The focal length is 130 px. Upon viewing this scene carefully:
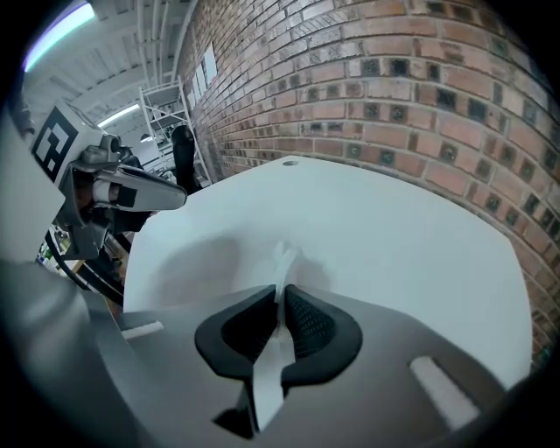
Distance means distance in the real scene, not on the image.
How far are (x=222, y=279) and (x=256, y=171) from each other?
1.155 feet

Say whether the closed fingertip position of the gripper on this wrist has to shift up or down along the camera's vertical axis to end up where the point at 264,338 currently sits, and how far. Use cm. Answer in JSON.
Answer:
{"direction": "down", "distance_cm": 4.0}

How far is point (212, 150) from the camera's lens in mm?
1343

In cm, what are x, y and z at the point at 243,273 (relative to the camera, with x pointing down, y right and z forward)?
(6.0, -4.4, 14.2)

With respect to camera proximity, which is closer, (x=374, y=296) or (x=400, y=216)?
(x=374, y=296)

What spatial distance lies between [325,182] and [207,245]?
0.272 meters

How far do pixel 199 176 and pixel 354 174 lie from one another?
3.034m

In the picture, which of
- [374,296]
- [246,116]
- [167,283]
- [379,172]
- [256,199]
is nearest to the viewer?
[374,296]

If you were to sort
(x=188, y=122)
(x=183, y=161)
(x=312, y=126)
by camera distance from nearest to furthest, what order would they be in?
(x=312, y=126) → (x=183, y=161) → (x=188, y=122)

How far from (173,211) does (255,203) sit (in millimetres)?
226

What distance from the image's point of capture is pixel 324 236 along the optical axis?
0.555 ft

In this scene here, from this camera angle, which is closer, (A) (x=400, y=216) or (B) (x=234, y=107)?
(A) (x=400, y=216)

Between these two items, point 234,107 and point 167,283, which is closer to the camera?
point 167,283

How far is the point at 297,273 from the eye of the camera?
0.132 m

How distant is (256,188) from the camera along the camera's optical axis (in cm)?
30.8

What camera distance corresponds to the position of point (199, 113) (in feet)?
3.696

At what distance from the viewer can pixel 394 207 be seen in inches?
7.77

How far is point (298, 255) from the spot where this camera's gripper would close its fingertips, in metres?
0.055

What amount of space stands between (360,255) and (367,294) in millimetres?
46

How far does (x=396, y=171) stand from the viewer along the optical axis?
0.281 metres

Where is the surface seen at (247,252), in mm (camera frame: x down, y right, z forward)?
(41, -45, 164)

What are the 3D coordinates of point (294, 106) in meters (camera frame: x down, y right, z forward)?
(-0.425, 0.045, 0.399)

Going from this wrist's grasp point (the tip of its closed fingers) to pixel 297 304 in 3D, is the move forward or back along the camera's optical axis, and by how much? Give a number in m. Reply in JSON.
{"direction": "back", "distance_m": 0.020}

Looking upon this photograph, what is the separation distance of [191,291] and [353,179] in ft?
1.230

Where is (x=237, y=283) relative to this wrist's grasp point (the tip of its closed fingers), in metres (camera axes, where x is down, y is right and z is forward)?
(0.016, -0.042, 0.026)

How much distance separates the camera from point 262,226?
0.200 meters

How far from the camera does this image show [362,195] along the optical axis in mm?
236
